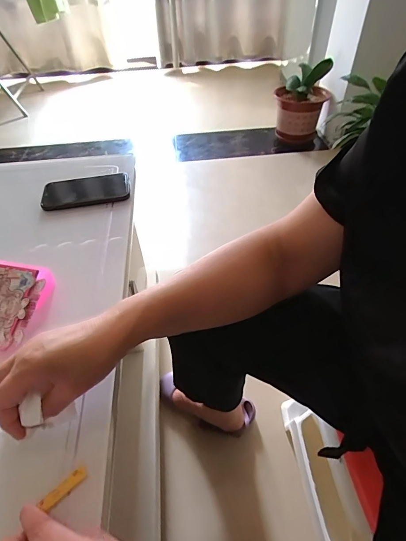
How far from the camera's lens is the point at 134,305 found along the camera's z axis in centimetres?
31.8

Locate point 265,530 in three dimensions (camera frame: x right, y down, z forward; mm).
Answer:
(125, 518, 645)

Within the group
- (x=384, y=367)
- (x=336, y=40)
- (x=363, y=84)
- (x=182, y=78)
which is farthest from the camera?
(x=182, y=78)

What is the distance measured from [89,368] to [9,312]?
0.17 meters

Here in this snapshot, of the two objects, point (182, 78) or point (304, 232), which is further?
point (182, 78)

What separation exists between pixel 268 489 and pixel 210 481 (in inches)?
4.82

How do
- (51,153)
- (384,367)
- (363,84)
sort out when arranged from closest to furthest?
(384,367) → (363,84) → (51,153)

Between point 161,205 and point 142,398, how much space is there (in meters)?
1.06

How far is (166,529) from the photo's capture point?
0.63 m

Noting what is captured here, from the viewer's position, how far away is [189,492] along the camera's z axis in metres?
0.68

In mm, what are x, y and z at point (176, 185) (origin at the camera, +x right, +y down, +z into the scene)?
(-125, -404, 1534)

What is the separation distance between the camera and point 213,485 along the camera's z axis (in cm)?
68.5

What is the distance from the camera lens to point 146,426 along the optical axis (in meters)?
0.66

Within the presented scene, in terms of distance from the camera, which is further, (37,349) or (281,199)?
(281,199)

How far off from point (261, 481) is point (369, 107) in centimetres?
137.6

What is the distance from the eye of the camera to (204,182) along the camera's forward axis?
151.9 centimetres

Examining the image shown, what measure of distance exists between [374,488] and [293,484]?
0.967 feet

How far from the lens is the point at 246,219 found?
1633 mm

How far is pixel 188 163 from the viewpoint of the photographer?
164.0 centimetres

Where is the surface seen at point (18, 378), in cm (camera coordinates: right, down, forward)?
(-15.4, 9.0, 26.9)

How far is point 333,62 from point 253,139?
491 millimetres

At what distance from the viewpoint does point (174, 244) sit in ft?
5.32

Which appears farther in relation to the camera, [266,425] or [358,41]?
[358,41]
